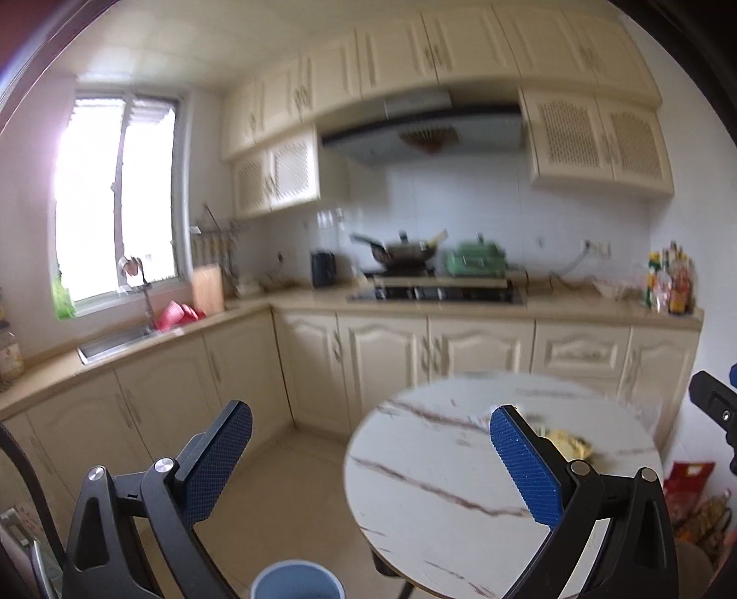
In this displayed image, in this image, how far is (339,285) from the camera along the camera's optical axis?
6.506 ft

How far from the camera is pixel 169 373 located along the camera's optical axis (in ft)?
3.196

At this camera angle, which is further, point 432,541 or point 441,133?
point 441,133

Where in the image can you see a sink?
[115, 342]

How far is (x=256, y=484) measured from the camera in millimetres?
1202

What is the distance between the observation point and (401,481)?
12.71 inches

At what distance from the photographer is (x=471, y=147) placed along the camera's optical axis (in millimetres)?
1333

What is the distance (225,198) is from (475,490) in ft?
7.193

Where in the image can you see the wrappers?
[569, 444]

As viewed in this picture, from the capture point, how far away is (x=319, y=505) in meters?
1.095

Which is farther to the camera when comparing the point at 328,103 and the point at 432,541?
the point at 328,103

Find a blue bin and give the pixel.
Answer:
(297, 581)

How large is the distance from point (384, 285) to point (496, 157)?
1.029 meters

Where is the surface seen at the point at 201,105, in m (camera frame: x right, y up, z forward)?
(-1.239, 1.600, 1.425)

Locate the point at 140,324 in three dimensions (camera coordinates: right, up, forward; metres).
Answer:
(-1.253, -0.004, 1.239)

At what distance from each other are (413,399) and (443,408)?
0.209 ft

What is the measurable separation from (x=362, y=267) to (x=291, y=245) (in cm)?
61.2

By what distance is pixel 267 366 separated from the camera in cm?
153.2

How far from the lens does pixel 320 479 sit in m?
1.263

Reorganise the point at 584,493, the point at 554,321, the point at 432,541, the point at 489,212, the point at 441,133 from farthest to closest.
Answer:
the point at 489,212
the point at 441,133
the point at 554,321
the point at 432,541
the point at 584,493
